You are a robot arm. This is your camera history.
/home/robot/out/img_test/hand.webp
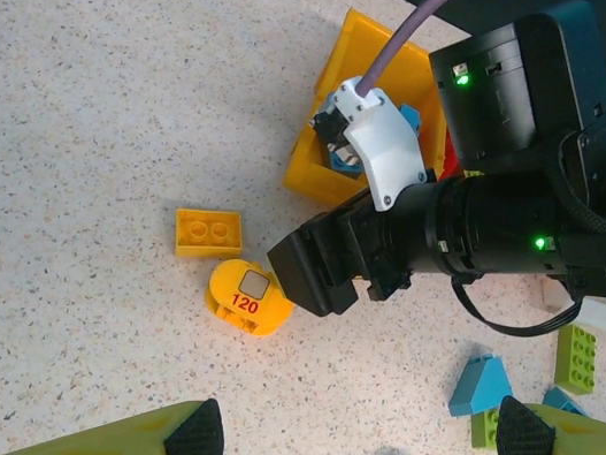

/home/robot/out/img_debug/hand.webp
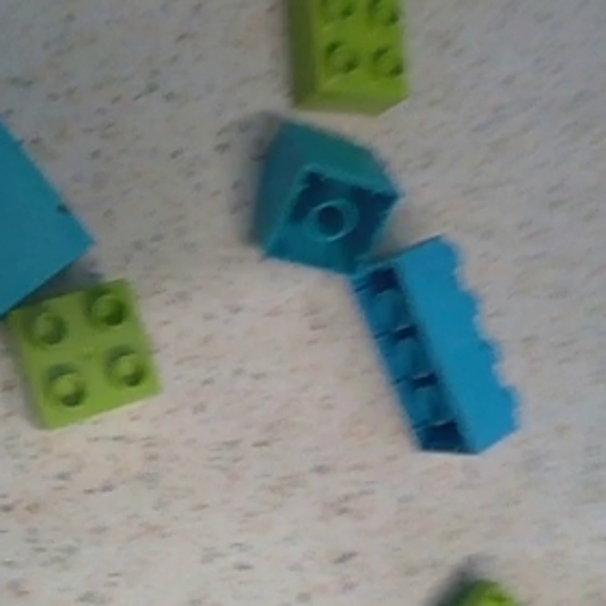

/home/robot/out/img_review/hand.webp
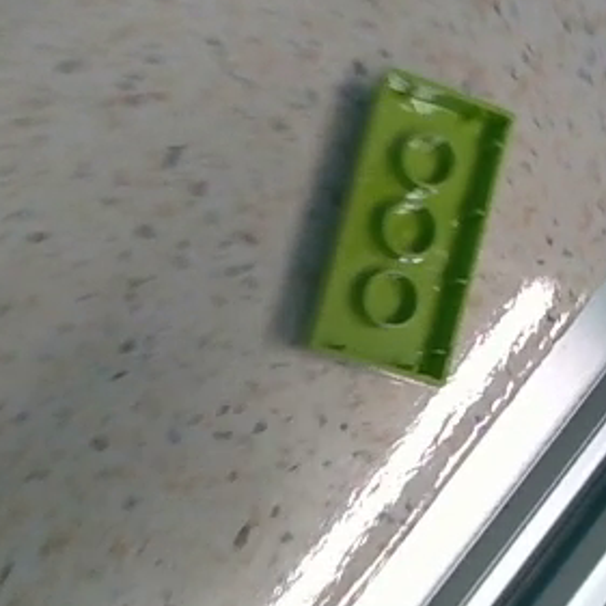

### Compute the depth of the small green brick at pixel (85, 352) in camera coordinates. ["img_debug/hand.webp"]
It's about 21.1 cm away.

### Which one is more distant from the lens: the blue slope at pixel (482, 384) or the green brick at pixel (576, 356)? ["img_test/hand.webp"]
The farther one is the green brick.

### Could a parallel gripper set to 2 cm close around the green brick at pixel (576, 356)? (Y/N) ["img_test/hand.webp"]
N

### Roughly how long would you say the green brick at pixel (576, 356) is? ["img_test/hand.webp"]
About 6.8 cm.

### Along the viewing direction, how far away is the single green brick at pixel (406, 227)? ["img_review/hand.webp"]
18.7 cm.

